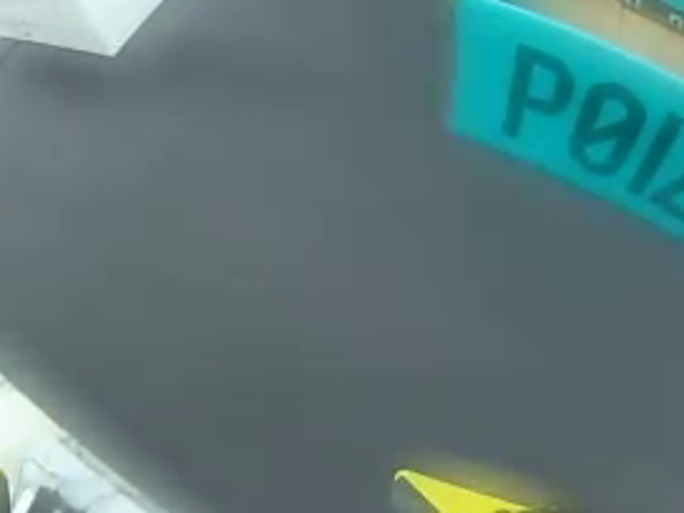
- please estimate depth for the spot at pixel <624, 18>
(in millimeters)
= 507
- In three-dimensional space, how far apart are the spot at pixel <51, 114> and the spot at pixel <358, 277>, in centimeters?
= 41.8
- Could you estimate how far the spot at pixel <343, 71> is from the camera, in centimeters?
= 51.7
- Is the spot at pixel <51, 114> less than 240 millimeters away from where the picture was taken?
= no
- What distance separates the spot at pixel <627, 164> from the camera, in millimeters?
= 383
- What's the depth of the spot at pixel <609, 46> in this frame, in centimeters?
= 30.7
